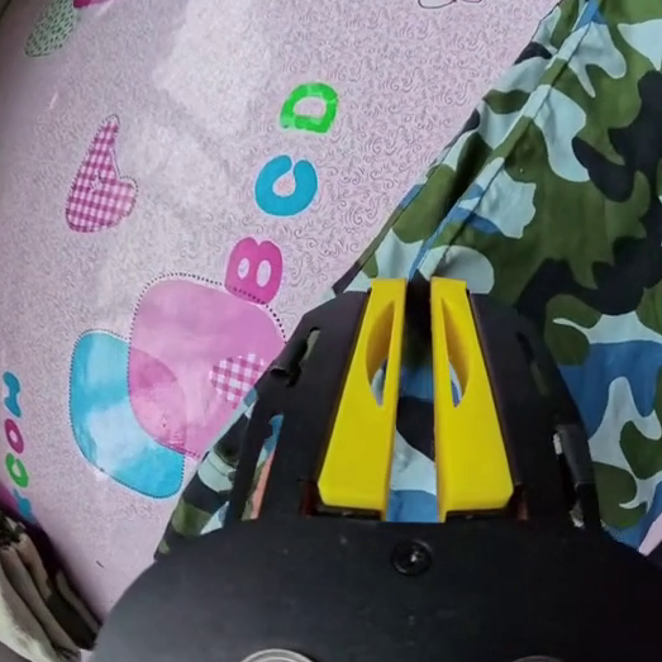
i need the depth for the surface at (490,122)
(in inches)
8.1 in
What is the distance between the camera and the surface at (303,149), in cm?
24.5 cm
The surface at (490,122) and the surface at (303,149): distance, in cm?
13.9 cm
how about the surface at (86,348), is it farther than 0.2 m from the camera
yes
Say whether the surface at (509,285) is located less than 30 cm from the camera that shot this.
yes
